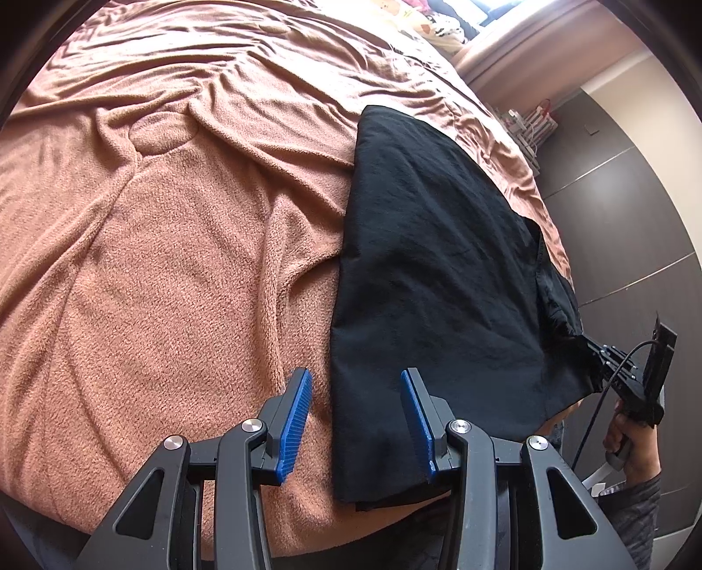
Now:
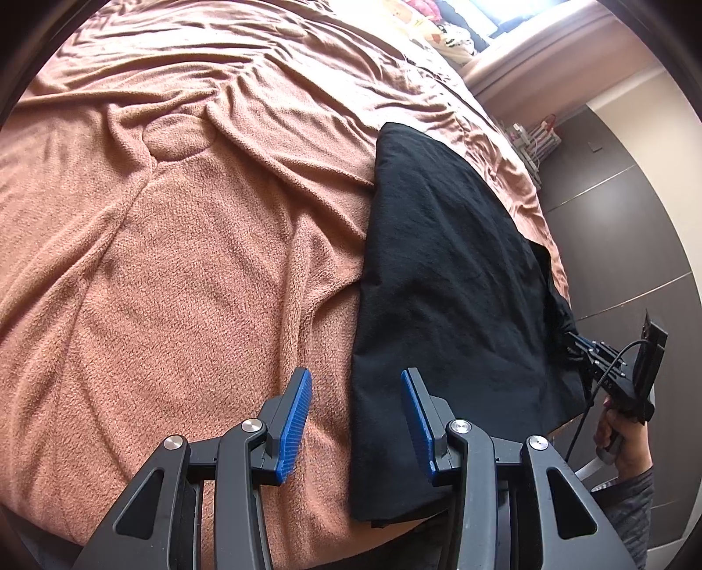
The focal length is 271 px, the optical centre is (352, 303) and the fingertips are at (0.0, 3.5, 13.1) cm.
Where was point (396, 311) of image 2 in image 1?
[377, 283]
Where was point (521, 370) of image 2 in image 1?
[520, 349]
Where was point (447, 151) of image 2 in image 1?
[430, 130]
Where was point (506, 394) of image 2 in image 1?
[506, 373]
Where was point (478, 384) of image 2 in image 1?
[472, 362]
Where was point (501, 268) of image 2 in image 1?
[493, 244]
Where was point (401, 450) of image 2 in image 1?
[388, 427]
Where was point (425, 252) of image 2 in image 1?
[406, 224]
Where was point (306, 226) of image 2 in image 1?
[283, 205]
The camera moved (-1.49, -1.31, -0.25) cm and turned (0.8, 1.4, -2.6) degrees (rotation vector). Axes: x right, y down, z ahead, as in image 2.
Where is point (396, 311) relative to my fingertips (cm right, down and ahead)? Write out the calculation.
Same point in image 1: (377, 283)
Lens distortion: small
Without the rotation = (377, 283) rotated by (-0.8, -1.4, 2.6) degrees = (371, 288)
Shift in x = 371 - 396 = -25 px
Pixels from centre = 371 - 352 = 19 px
Depth = (focal length * move right - pixels from centre * move ahead) / shift = (271 * (-1.49) - 19 * (-0.25)) / (-25) = (-403.79 - (-4.75)) / (-25) = -399.04 / (-25) = 16.0 cm
Right of the camera = (x - centre x) * depth / focal length = (396 - 352) * 16.0 / 271 = 2.6 cm
Down from the camera = (y - centre y) * depth / focal length = (311 - 303) * 16.0 / 271 = 0.5 cm
Offset = (right, down, depth) - fingertips = (2.6, 0.5, 16.0) - (0.0, 3.5, 13.1) = (2.6, -3.0, 2.9) cm
Would closing now pinch that exact spot? no
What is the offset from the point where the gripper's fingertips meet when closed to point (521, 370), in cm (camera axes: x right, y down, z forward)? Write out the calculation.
Same point in image 1: (520, 349)
Lens distortion: too large to triangulate
Estimated depth: about 21.6 cm
Right of the camera: about 16.0 cm
Down from the camera: about 6.4 cm
Offset = (right, down, depth) - fingertips = (16.0, 6.4, 21.6) - (0.0, 3.5, 13.1) = (16.0, 2.9, 8.5) cm
Would closing now pinch that exact spot? no
